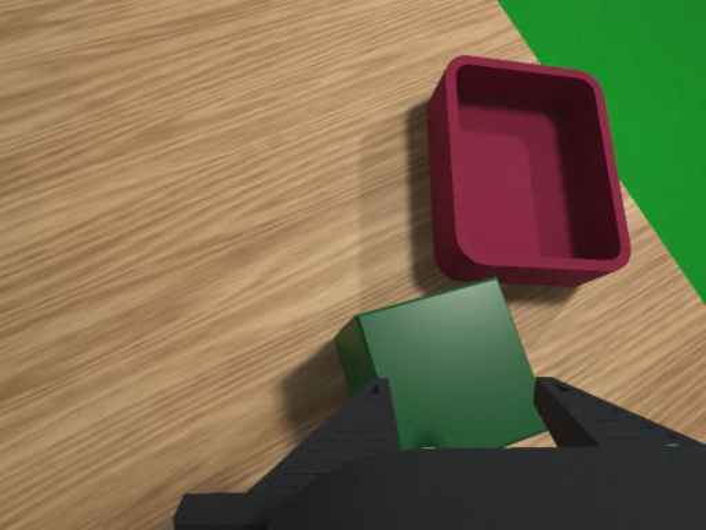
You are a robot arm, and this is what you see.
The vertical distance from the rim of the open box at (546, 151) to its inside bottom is 2 cm.
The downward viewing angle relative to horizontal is 71 degrees.
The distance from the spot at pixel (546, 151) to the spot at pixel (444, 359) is 15 cm.
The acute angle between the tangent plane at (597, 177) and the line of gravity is 0 degrees.
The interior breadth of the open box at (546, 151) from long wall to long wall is 7 cm.
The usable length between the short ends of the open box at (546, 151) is 9 cm.
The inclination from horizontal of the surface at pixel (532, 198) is 0 degrees.
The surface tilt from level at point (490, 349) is 0 degrees.
